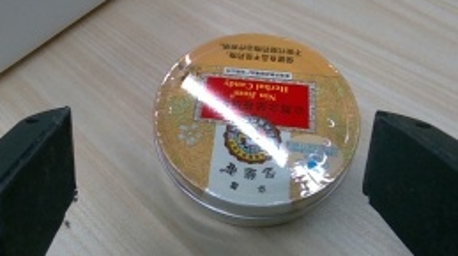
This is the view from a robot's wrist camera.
> How wide must the gripper open to fit around the round tin (mm)? A rough figure will do.
My estimate is 69 millimetres.
> What is the depth value of the round tin (mm)? A rough figure will do.
Somewhere near 128 millimetres.
